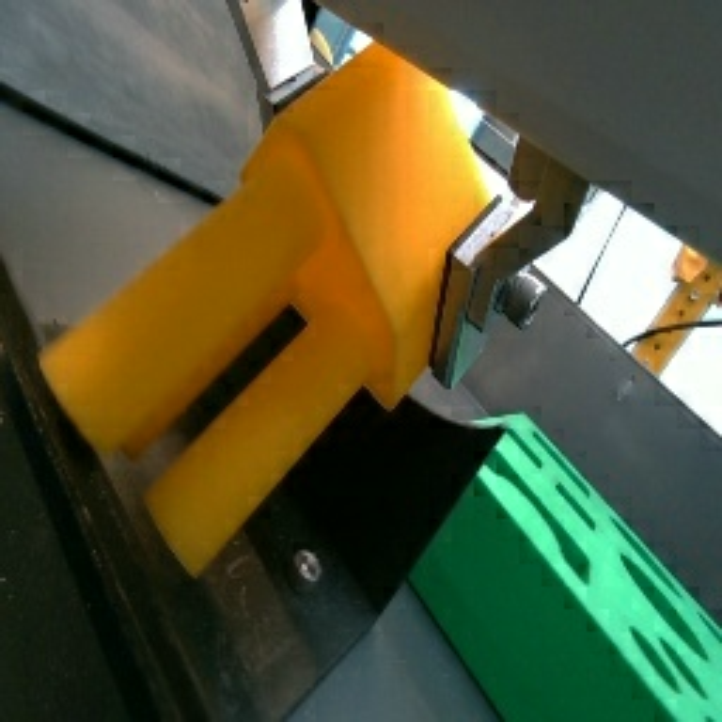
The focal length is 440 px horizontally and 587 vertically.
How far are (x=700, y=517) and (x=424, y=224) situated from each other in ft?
1.663

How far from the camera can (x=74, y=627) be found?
99mm

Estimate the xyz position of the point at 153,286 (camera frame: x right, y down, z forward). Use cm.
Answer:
(-4.4, -1.2, 9.6)

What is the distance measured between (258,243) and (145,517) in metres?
0.065

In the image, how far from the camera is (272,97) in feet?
0.451

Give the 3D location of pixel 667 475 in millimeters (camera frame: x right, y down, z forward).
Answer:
(341, 93, 472)

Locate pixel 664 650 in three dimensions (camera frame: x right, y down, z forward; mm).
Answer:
(142, 99, 199)

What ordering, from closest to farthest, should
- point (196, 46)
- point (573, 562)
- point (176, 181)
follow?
point (573, 562), point (176, 181), point (196, 46)

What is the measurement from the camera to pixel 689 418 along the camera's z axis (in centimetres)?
47.4

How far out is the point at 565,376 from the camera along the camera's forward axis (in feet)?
1.727

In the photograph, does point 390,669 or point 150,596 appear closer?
point 150,596

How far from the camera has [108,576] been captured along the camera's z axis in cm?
7.4

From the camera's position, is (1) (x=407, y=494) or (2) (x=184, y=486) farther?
(1) (x=407, y=494)

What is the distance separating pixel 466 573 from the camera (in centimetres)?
18.3

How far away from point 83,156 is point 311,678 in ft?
0.891

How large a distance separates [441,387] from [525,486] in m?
0.259

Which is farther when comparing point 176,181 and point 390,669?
point 176,181

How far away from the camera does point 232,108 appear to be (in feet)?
1.333

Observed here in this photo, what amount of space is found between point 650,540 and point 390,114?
0.510 metres

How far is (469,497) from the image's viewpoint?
0.184 metres

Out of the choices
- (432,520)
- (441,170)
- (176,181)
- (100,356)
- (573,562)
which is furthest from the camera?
(176,181)

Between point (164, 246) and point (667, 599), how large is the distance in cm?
34.5

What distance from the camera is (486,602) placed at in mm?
179
